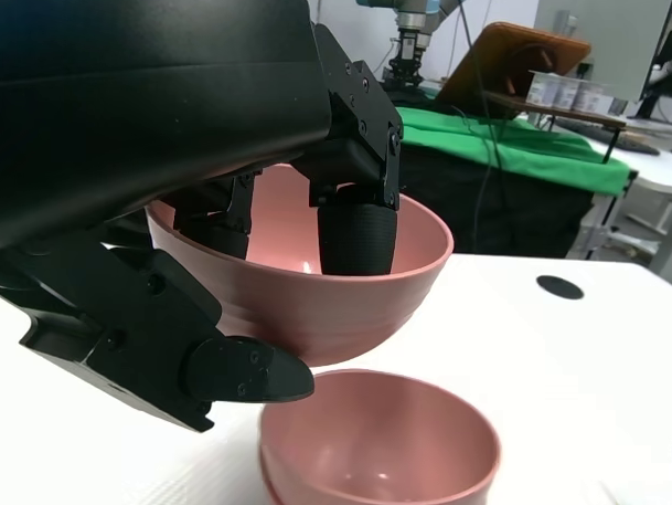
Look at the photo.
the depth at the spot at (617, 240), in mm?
Somewhere near 2755 mm.
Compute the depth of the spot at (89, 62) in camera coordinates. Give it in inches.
Approximately 2.2 in.
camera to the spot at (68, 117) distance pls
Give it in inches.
Somewhere near 2.1 in.
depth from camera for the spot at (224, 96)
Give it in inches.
Approximately 2.7 in.
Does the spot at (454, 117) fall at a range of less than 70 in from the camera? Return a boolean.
True
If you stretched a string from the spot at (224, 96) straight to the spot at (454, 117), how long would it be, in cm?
approx 108.3 cm
